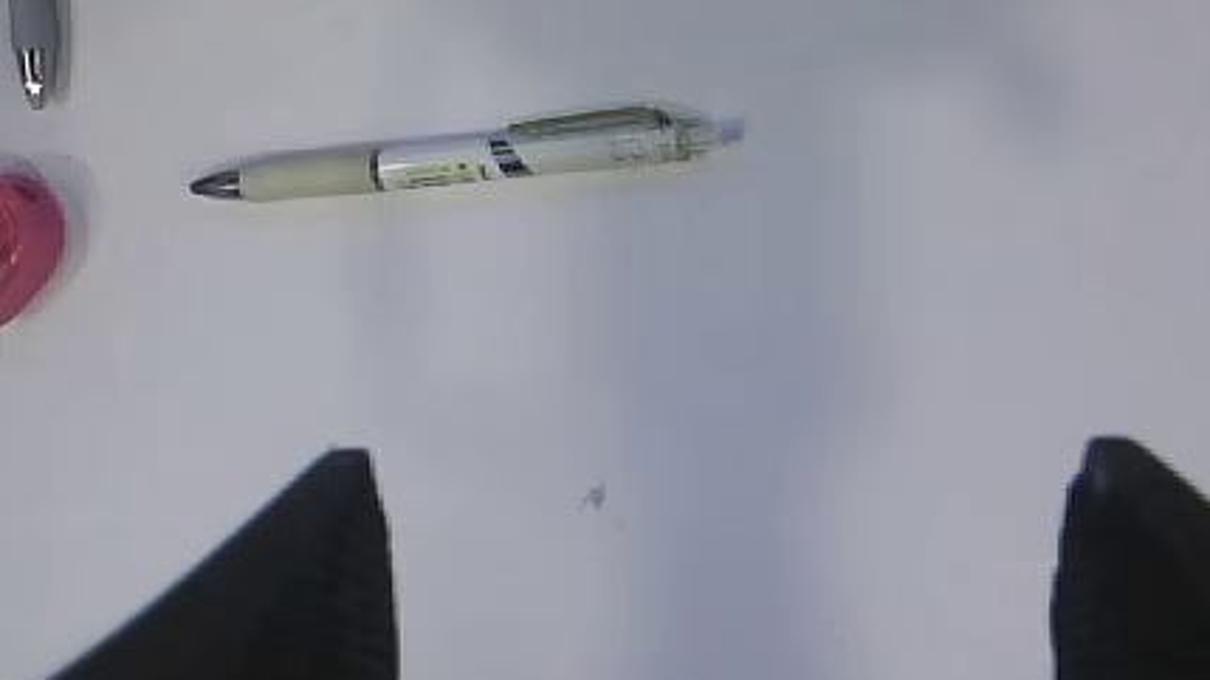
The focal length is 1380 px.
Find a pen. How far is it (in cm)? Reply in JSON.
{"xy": [630, 134], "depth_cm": 36.2}
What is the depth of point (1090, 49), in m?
0.354
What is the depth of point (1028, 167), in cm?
35.6
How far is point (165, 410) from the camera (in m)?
0.390
